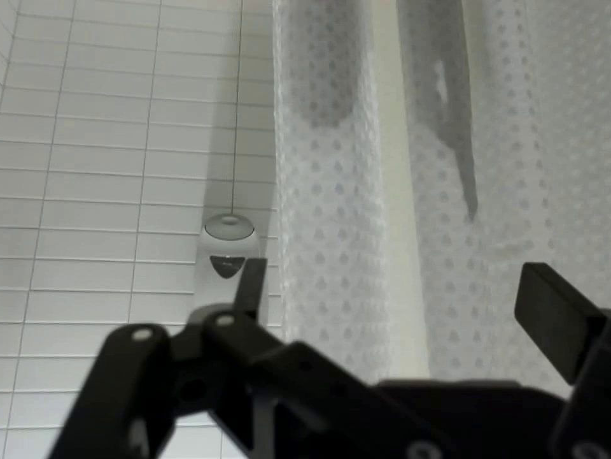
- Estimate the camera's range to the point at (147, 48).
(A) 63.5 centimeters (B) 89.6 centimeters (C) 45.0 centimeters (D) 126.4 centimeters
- D
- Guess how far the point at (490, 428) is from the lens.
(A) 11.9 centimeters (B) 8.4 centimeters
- B
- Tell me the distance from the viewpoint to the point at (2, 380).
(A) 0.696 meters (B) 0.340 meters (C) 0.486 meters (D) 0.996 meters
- D
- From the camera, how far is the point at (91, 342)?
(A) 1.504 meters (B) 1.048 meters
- B
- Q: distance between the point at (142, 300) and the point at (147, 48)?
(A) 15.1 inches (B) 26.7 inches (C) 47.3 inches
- B
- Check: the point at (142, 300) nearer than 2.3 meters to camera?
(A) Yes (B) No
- A
